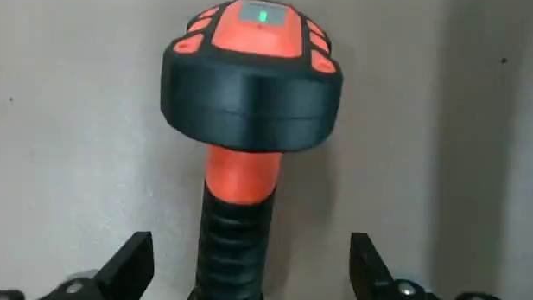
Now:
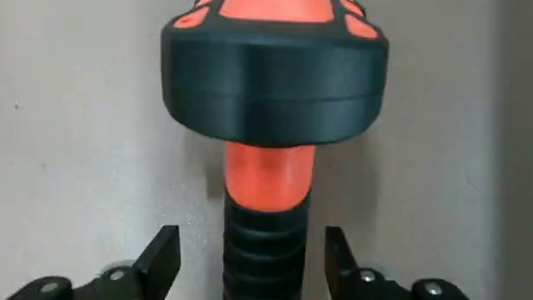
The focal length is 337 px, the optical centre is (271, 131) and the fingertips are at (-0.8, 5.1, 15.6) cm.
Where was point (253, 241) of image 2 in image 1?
[227, 228]
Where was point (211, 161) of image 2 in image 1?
[191, 160]
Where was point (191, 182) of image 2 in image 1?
[171, 178]
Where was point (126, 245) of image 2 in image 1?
[105, 232]
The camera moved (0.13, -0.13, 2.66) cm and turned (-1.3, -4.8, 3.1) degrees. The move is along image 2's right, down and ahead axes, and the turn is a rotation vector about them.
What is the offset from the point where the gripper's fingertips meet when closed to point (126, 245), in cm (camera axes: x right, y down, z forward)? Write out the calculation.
Same point in image 1: (105, 232)
Lens distortion: small
Without the rotation = (105, 232) rotated by (1.3, 4.8, -3.1) degrees = (145, 228)
Disparity in x = 145 - 126 = 19 px
Pixels from centre = 145 - 271 = -126 px
Depth = (focal length * move right - pixels from centre * move ahead) / disparity = (337 * 0.13 - (-126) * 2.66) / 19 = (43.81 - (-335.16)) / 19 = 378.97 / 19 = 19.9 cm
Right of the camera ~ -8.7 cm
Down from the camera ~ 6.8 cm
Offset = (right, down, depth) - fingertips = (-8.7, 6.8, 19.9) - (-0.8, 5.1, 15.6) = (-7.9, 1.7, 4.3) cm
Between the fingers? no
